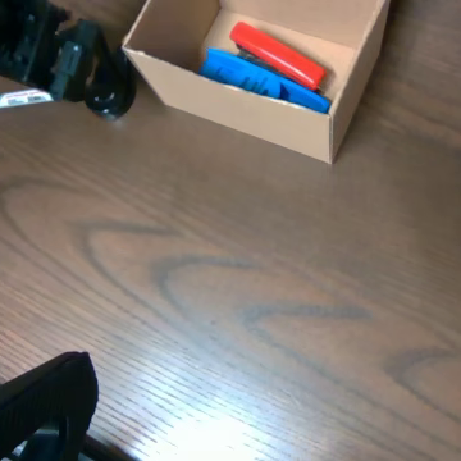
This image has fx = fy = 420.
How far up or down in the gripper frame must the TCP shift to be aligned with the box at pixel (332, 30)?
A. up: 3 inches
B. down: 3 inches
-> A. up: 3 inches
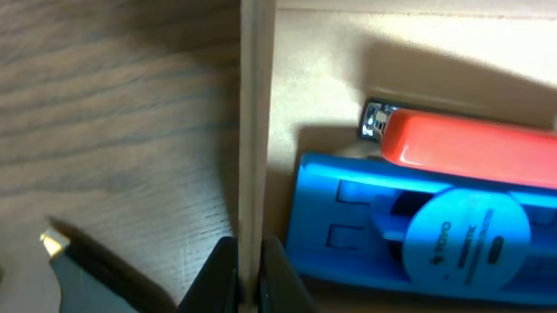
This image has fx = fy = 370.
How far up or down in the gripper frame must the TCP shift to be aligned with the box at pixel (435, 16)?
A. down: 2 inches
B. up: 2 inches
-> B. up: 2 inches
